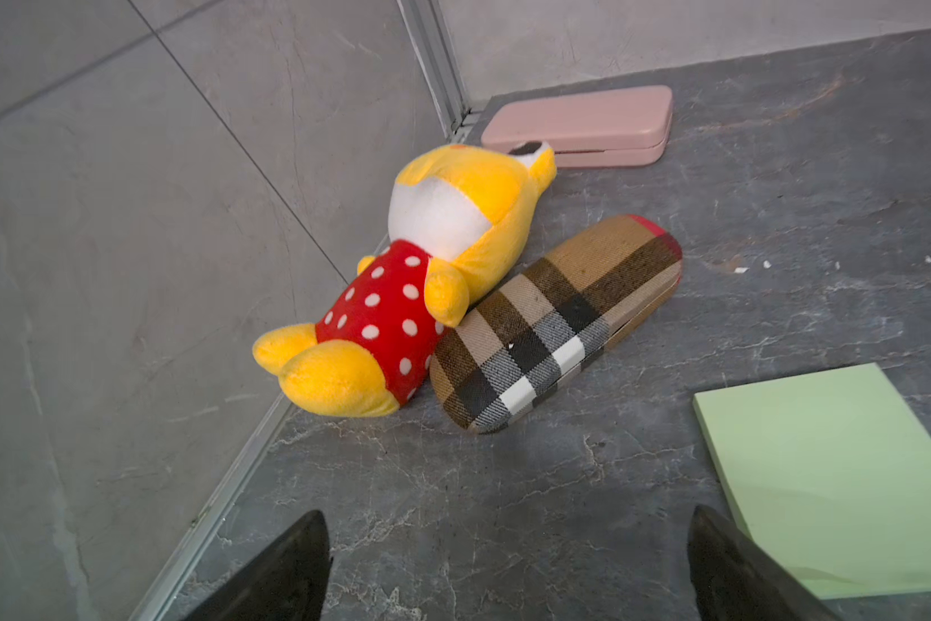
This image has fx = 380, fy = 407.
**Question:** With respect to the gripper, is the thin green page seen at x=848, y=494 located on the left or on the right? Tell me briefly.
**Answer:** For the thin green page seen at x=848, y=494, it's right.

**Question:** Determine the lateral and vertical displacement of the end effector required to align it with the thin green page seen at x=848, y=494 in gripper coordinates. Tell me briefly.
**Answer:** Shift 12.9 cm right and 3.1 cm down.

